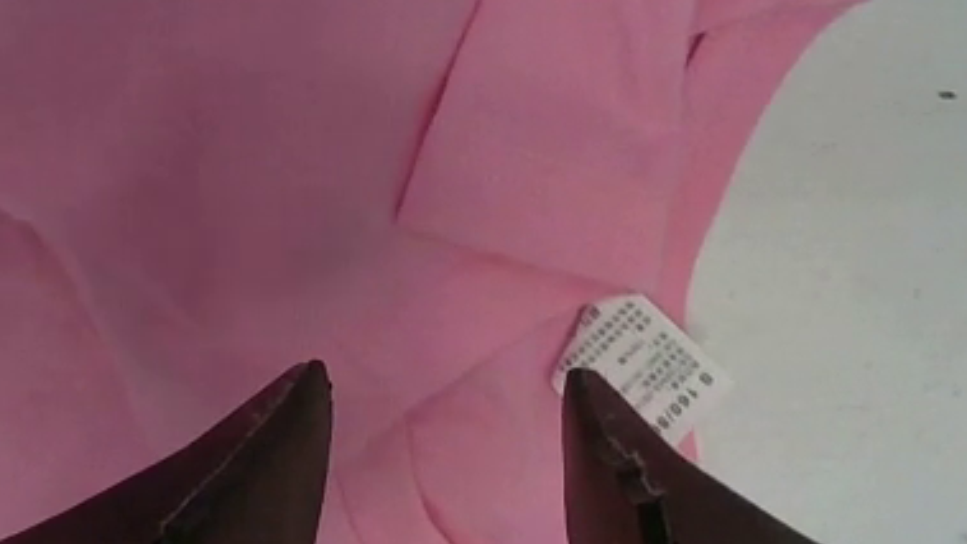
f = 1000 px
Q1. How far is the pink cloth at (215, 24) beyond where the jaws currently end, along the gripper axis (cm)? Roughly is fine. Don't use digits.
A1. Eight centimetres.

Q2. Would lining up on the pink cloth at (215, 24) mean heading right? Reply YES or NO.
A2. NO.

